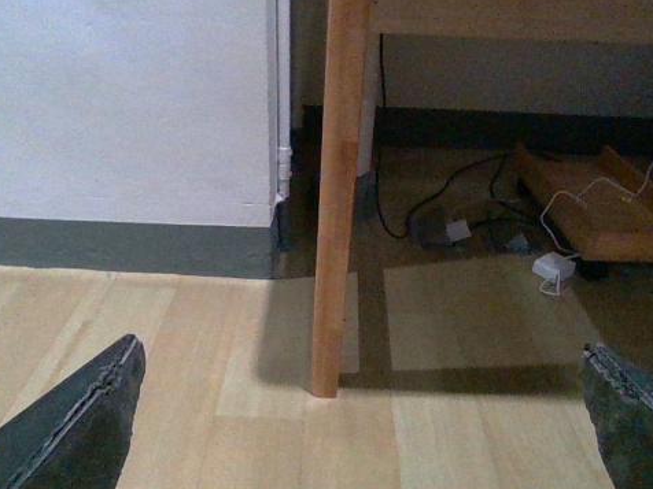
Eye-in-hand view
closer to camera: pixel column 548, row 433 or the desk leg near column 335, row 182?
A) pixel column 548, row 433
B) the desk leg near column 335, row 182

B

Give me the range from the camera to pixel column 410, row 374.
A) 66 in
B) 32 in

B

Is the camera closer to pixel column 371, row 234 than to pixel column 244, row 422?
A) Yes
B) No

B

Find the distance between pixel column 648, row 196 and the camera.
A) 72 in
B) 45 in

B

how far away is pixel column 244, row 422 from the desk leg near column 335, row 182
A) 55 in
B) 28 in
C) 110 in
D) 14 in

D

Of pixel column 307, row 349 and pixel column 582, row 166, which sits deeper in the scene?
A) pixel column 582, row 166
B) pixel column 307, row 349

A

